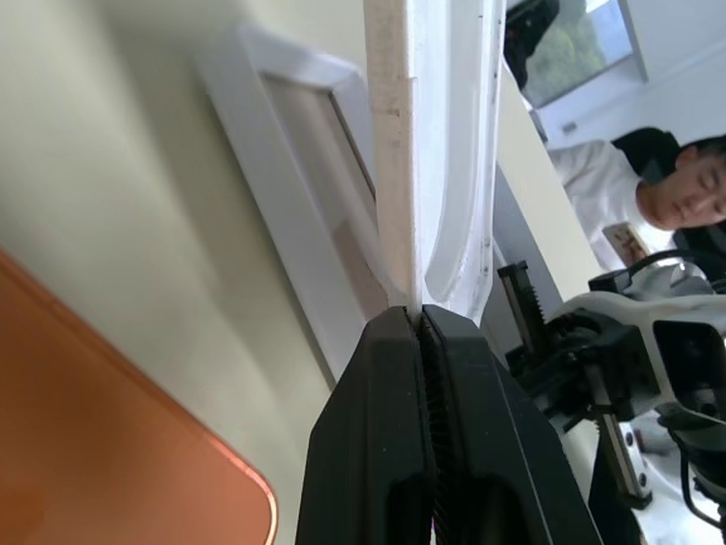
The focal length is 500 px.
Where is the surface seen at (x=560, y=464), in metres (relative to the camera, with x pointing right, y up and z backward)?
(0.025, -0.024, -0.061)

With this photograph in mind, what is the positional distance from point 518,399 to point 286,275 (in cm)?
12.6

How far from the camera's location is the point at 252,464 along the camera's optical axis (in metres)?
0.139

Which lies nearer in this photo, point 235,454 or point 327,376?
point 235,454

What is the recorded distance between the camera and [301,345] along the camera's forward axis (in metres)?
0.177

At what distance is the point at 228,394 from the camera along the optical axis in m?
0.146

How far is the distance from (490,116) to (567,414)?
0.513ft

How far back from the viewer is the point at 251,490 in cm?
13.5

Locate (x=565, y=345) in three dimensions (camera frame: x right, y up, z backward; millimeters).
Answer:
(100, -36, -243)

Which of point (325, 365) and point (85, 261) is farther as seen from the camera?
point (325, 365)

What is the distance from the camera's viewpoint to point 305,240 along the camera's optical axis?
0.191 metres

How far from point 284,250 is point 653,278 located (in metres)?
0.210

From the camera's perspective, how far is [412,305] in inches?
3.68

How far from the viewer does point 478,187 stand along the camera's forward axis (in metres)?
0.161

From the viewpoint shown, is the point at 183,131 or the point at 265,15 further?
the point at 265,15

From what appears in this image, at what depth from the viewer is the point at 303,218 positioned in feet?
0.627

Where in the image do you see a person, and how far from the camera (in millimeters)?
[669,189], 969 millimeters
